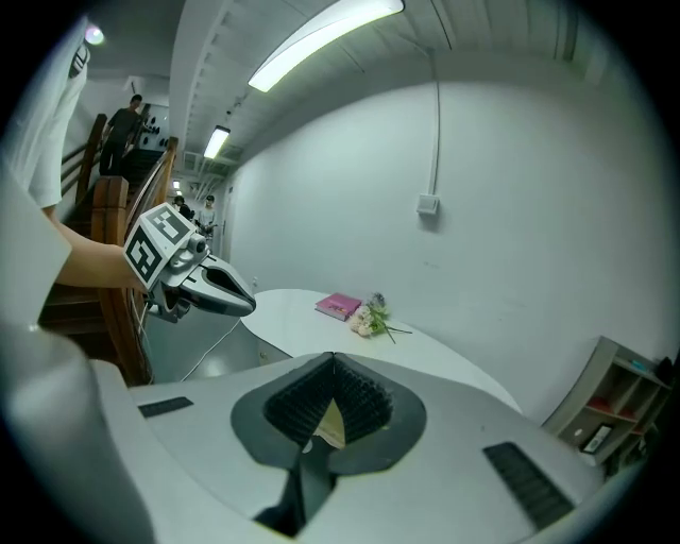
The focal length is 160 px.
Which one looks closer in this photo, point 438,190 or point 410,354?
point 410,354

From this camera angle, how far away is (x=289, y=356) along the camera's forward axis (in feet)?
1.410

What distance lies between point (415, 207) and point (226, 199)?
377.3 centimetres

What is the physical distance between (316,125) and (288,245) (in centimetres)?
107.8

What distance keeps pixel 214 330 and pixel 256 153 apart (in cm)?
240.8

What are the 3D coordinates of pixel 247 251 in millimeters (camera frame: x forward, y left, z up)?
(2001, 1254, 290)

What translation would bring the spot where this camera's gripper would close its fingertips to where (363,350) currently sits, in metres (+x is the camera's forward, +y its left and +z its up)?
(0.408, -0.092, -0.213)

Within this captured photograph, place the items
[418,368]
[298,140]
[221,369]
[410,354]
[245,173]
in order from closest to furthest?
[418,368] → [410,354] → [221,369] → [298,140] → [245,173]

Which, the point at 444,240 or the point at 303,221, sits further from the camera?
the point at 303,221

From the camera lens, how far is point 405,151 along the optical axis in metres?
0.677

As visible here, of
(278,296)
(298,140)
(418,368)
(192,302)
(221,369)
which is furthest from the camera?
(298,140)

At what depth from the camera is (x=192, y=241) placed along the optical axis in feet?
0.619

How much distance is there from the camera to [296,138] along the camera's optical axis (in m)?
1.238

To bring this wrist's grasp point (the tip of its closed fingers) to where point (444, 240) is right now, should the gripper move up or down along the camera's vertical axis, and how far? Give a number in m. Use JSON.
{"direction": "up", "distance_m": 0.191}

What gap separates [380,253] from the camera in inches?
31.99

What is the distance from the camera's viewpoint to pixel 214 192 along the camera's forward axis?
12.712ft

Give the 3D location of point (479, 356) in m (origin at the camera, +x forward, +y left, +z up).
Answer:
(0.515, -0.610, -0.365)

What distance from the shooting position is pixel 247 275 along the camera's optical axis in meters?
2.025

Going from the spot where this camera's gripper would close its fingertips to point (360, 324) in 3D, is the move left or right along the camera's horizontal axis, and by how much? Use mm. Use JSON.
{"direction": "right", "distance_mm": 91}

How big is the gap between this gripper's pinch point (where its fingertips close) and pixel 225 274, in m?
0.223

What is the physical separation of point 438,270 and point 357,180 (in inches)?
26.45

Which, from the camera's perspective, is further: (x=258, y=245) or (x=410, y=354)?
(x=258, y=245)

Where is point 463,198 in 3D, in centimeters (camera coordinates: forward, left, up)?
(54.4, -53.0, 31.7)

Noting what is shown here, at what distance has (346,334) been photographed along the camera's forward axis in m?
0.592

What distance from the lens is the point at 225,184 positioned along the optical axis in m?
3.008

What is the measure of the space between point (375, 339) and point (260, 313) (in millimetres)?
470

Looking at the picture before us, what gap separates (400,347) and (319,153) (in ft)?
4.446
